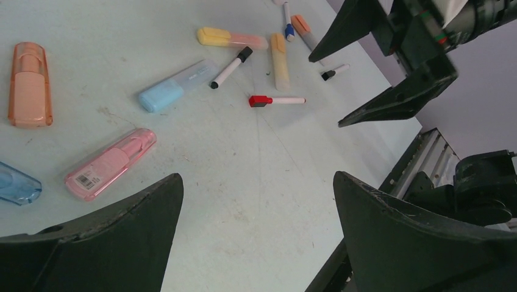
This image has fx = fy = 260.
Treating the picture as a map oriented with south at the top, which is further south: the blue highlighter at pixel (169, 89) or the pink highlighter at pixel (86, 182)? the blue highlighter
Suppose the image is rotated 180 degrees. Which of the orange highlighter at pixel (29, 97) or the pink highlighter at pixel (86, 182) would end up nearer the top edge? the pink highlighter
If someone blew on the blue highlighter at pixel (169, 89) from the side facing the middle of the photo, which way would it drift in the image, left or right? left
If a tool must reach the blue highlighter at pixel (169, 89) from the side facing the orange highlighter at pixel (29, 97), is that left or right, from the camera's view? left
